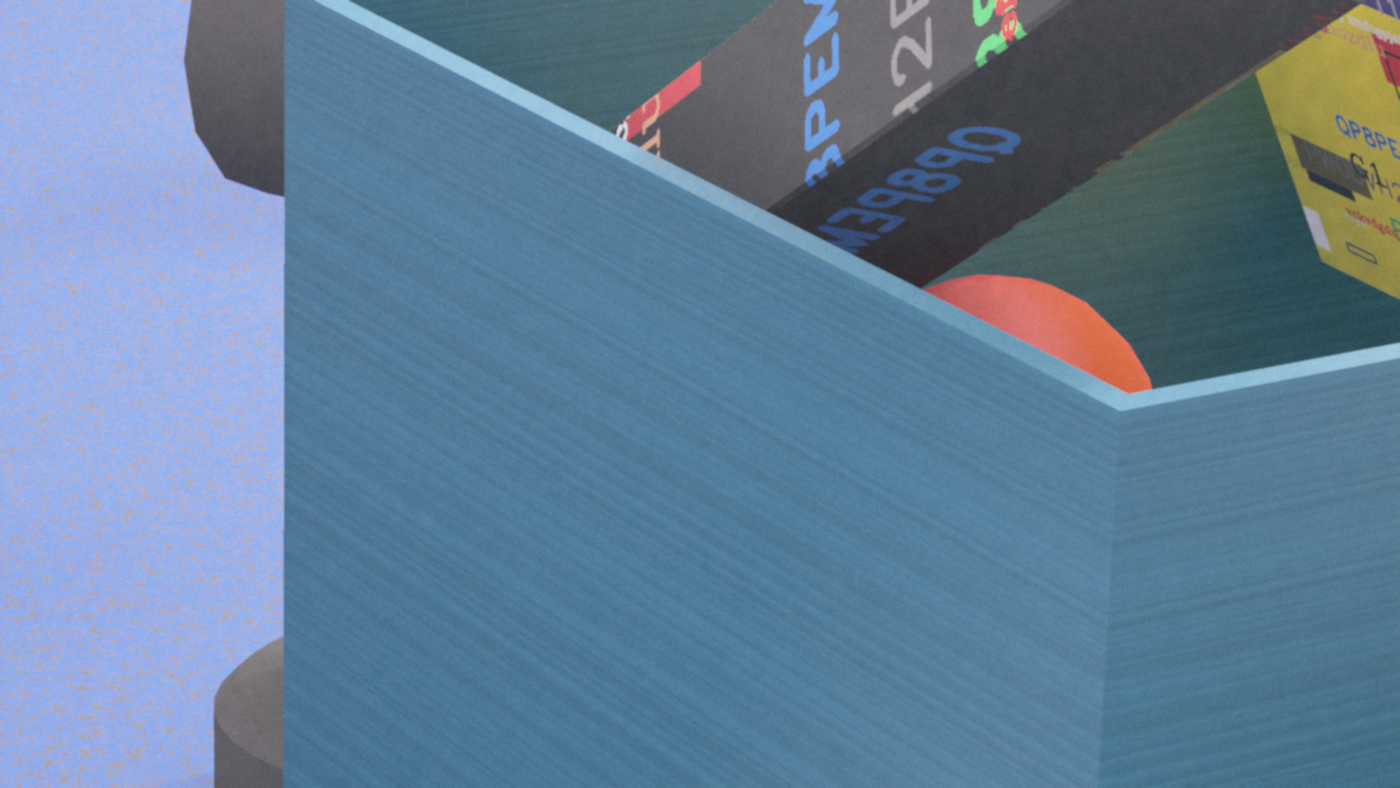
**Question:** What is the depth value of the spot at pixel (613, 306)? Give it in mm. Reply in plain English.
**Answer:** 870 millimeters or so.

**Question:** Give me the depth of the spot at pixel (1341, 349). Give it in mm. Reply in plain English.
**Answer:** The depth is 1115 millimeters.

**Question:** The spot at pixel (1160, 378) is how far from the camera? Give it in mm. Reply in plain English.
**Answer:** 1090 millimeters or so.

